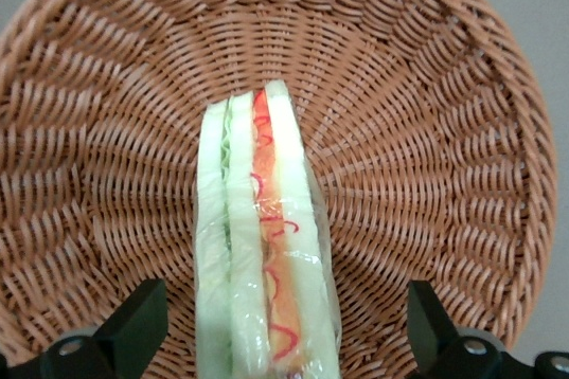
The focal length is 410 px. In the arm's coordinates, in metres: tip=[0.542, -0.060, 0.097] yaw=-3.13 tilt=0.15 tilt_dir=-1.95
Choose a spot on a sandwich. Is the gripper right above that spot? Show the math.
Sandwich: pixel (263, 247)
Spot straight below the gripper: (290, 287)
Error right in the image ≈ -0.010 m
Error up in the image ≈ 0.019 m
Image right, in the arm's axes = (cos(yaw), sin(yaw)) = (cos(-3.13), sin(-3.13)) = (-1.000, -0.012)
Image up, in the arm's axes = (-sin(yaw), cos(yaw)) = (0.012, -1.000)
Move = error right × image right + error up × image up = -0.010 × (-1.000, -0.012) + 0.019 × (0.012, -1.000) = (0.010, -0.019) m
Target = tip + move = (0.542, -0.060) + (0.010, -0.019) = (0.552, -0.079) m
Length of the move = √(0.010² + (-0.019)²) = 0.021 m
Lined up (within 0.02 m)? 0.021 ≥ 0.02, so no
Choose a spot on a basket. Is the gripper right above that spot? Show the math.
Basket: pixel (434, 108)
Spot straight below the gripper: (290, 287)
Error right in the image ≈ 0.085 m
Error up in the image ≈ 0.077 m
Image right, in the arm's axes = (cos(yaw), sin(yaw)) = (cos(-3.13), sin(-3.13)) = (-1.000, -0.012)
Image up, in the arm's axes = (-sin(yaw), cos(yaw)) = (0.012, -1.000)
Move = error right × image right + error up × image up = 0.085 × (-1.000, -0.012) + 0.077 × (0.012, -1.000) = (-0.084, -0.078) m
Target = tip + move = (0.542, -0.060) + (-0.084, -0.078) = (0.458, -0.138) m
Length of the move = √((-0.084)² + (-0.078)²) = 0.115 m
Lined up (within 0.02 m)? 0.115 ≥ 0.02, so no
